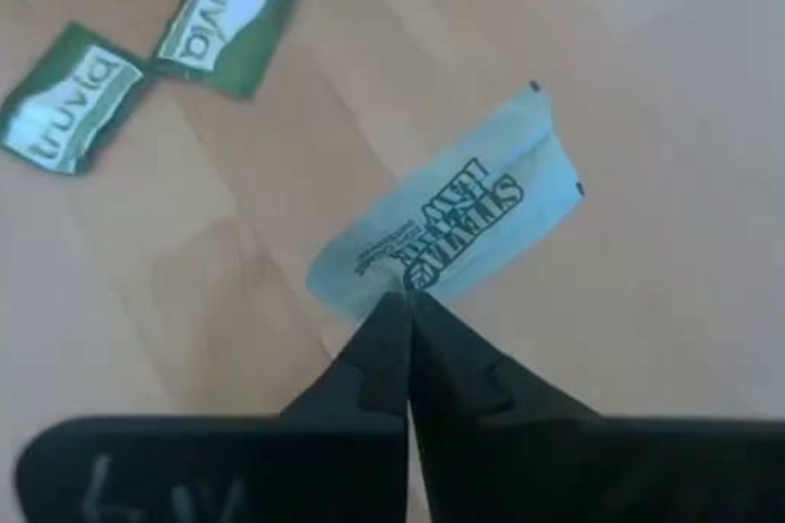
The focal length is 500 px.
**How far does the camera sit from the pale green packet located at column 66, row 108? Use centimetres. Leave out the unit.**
16.9

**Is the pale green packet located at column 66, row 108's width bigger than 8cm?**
nope

